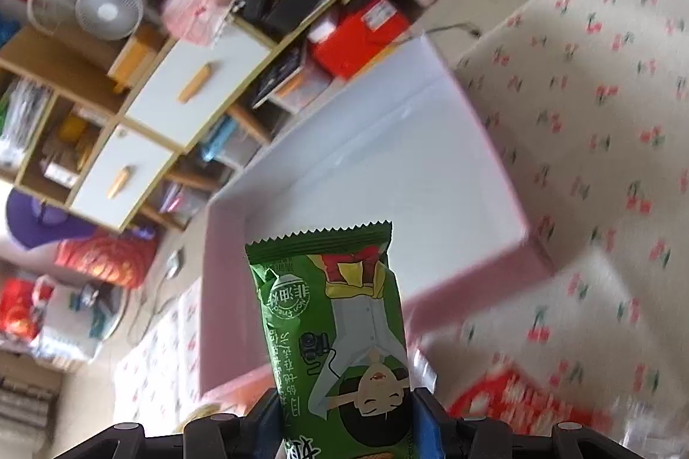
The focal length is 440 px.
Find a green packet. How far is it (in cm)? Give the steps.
Location: (344, 357)
Edges: (276, 388), (408, 365)
Size in pixels = sqrt((408 - 276)**2 + (388 - 365)**2) = 134 px
True size ~ 3.8 cm
Depth = focal length * true size / size in pixels = 440 * 3.8 / 134 = 12.5 cm
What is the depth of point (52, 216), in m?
1.162
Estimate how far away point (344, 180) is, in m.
0.343
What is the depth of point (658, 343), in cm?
16.1
